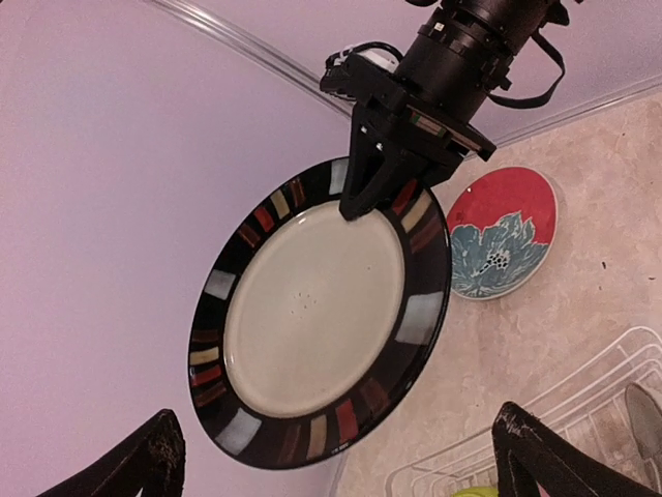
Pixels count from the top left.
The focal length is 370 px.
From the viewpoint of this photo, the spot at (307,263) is 10.7 inches away.
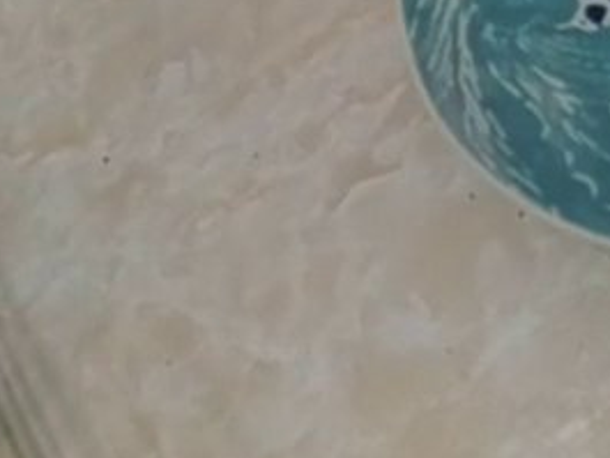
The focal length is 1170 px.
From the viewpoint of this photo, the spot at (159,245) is 15.6 inches away.
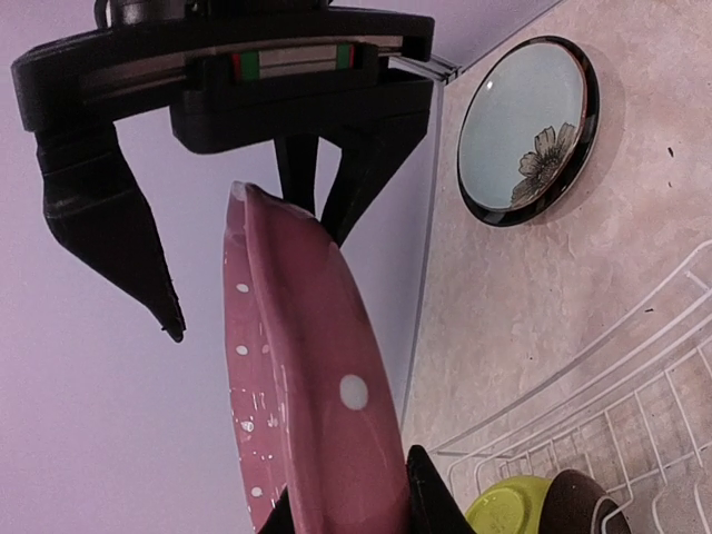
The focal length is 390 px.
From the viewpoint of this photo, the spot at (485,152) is 17.1 inches away.
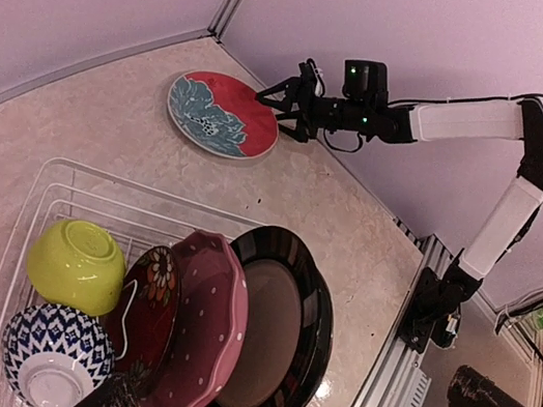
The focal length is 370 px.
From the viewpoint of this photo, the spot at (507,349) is 29.2 inches away.
